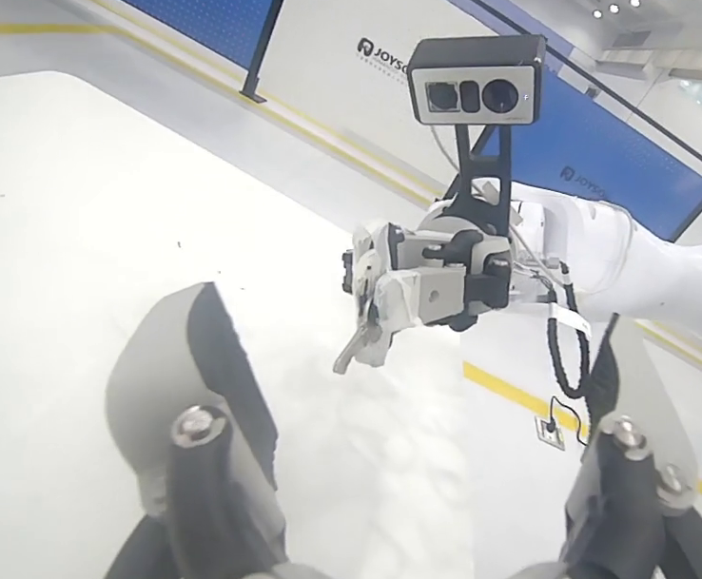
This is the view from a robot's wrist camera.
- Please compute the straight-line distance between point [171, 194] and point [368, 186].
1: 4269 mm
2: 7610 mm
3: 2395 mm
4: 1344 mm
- 3
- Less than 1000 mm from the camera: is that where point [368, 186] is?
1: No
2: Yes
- 1
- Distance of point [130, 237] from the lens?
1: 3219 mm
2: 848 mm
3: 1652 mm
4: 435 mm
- 4
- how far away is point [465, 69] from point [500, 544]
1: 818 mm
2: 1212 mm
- 2
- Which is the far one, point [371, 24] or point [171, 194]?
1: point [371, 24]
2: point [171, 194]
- 1
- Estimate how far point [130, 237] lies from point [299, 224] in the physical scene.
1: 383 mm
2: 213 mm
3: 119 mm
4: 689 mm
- 2
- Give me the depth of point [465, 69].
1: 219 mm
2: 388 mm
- 1
